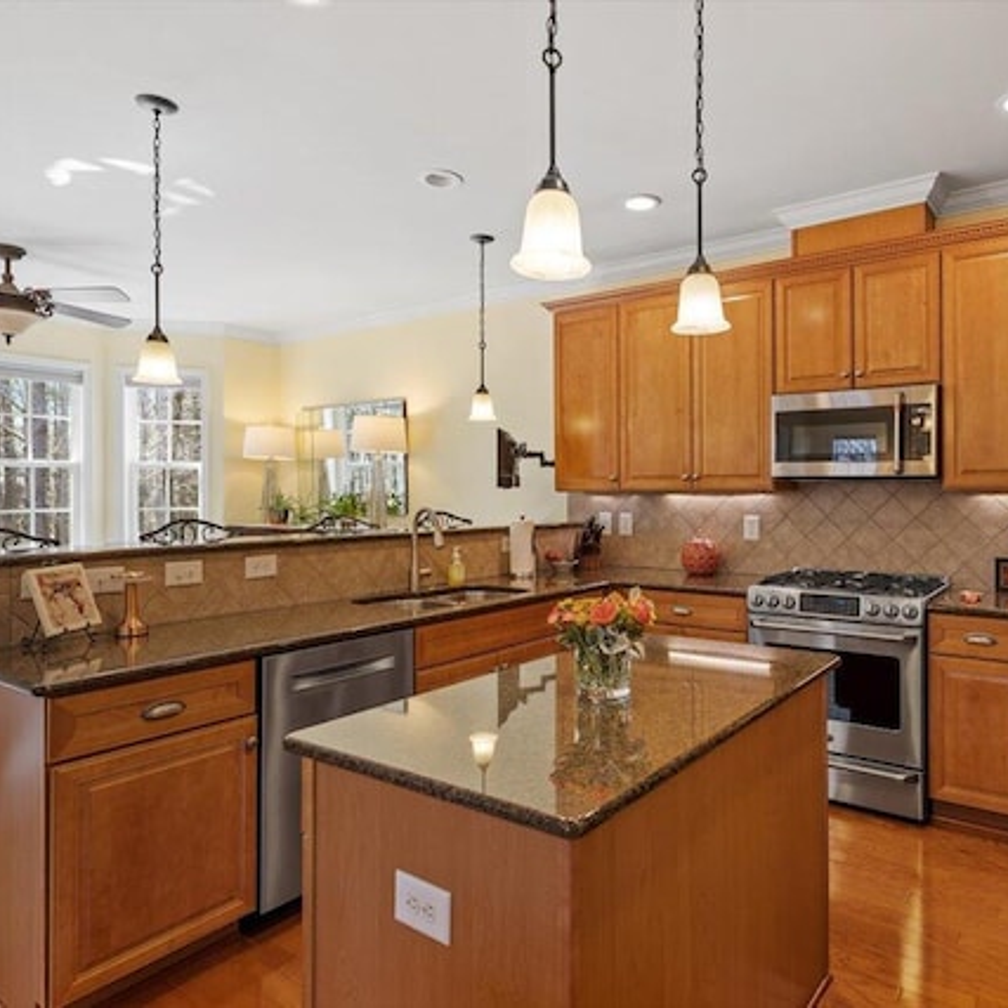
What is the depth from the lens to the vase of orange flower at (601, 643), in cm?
168.1
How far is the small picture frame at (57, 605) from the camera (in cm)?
238.3
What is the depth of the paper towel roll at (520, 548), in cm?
423.4
